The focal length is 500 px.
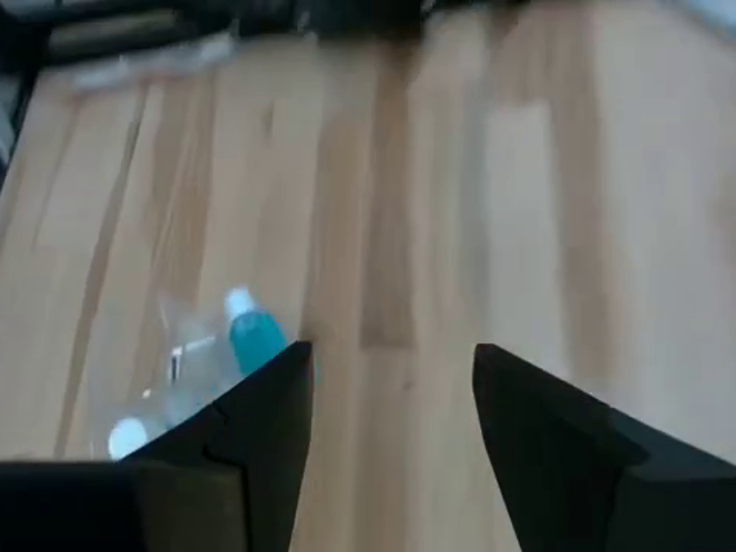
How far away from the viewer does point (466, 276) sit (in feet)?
1.106

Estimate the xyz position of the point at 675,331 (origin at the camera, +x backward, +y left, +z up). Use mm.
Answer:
(-300, -183, -33)

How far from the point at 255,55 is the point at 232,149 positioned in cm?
9.8

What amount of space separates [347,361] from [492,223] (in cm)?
13.8

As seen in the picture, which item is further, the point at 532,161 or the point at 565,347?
the point at 532,161

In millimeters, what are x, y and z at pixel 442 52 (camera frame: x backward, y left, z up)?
(-402, -60, 181)

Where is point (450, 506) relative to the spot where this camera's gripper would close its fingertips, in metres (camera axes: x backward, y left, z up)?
(-0.184, -0.042, -0.118)

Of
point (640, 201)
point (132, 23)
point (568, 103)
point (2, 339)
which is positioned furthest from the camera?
point (132, 23)

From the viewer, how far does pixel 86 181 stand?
43.8 cm

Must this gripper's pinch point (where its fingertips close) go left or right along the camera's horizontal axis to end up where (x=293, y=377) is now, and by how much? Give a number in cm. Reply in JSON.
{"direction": "left", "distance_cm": 1.8}

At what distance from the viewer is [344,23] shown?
1.363ft

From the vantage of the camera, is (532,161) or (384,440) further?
(532,161)

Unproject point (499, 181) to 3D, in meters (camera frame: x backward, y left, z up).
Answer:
(-0.355, -0.093, 0.067)

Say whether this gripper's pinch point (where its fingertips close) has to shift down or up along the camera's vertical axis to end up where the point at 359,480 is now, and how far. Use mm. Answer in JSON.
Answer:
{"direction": "down", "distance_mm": 109}

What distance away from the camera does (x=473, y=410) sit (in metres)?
0.309

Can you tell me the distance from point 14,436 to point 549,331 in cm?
40.2

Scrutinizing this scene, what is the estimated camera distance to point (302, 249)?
0.370 metres

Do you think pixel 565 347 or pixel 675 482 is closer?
pixel 675 482

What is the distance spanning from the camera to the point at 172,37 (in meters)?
0.455

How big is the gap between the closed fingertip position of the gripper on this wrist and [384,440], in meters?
0.221

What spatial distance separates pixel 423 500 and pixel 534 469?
0.242 m

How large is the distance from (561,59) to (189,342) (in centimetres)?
35.2

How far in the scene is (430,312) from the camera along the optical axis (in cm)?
33.4

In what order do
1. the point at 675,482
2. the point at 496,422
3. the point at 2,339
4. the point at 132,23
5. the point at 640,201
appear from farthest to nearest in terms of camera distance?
1. the point at 132,23
2. the point at 2,339
3. the point at 640,201
4. the point at 496,422
5. the point at 675,482

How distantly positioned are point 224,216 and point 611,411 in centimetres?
36.0

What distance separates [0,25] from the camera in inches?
17.93

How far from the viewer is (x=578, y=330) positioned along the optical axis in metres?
0.312
